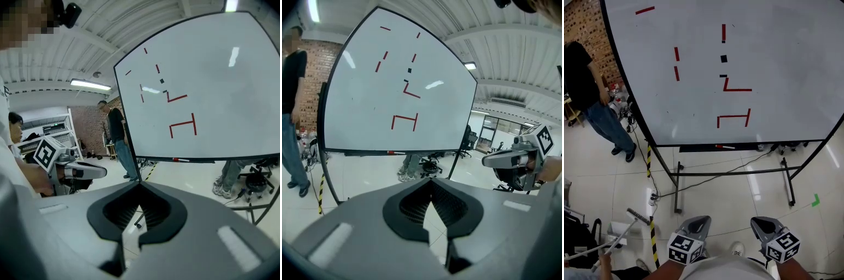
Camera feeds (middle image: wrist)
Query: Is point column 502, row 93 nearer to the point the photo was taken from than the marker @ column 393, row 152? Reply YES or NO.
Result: NO
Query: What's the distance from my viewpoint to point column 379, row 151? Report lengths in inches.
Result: It's 18.5 inches away.
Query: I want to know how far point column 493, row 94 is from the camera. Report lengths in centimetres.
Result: 240.5 centimetres, roughly.
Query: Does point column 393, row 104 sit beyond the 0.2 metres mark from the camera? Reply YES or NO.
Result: YES
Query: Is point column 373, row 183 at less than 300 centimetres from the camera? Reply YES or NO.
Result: YES
